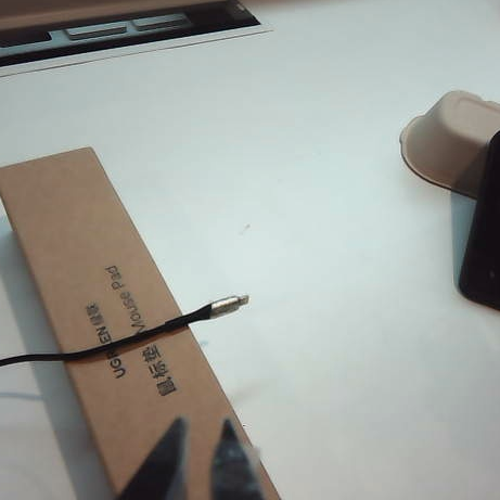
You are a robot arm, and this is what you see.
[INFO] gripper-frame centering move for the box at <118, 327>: 6.4 centimeters to the left / 9.0 centimeters down
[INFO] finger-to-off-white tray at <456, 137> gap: 43.6 centimeters
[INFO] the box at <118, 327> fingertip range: 18.3 centimeters
